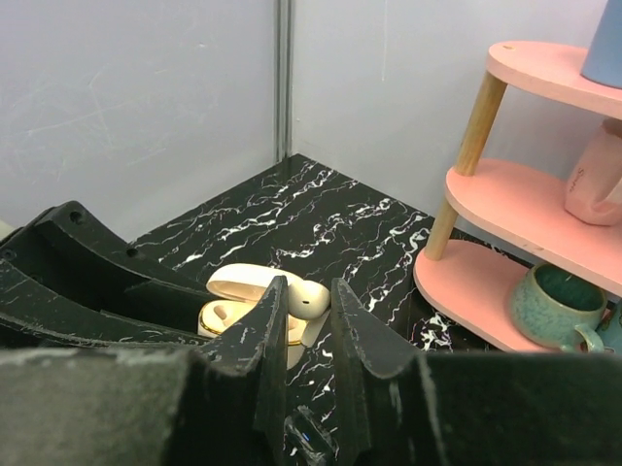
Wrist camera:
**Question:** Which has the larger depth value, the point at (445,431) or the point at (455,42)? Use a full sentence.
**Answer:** In terms of distance to the camera, between the point at (445,431) and the point at (455,42) the larger belongs to the point at (455,42).

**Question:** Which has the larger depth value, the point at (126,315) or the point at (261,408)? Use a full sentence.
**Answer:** In terms of distance to the camera, between the point at (126,315) and the point at (261,408) the larger belongs to the point at (126,315).

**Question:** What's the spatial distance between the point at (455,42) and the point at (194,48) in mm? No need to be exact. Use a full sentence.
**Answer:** The estimated distance from the point at (194,48) to the point at (455,42) is 428 mm.

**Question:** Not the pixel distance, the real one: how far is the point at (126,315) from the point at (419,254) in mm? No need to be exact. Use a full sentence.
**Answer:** Taking depth into account, the point at (126,315) and the point at (419,254) are 526 mm apart.

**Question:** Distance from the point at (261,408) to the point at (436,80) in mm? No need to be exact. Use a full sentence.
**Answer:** The distance separating the point at (436,80) and the point at (261,408) is roughly 681 mm.

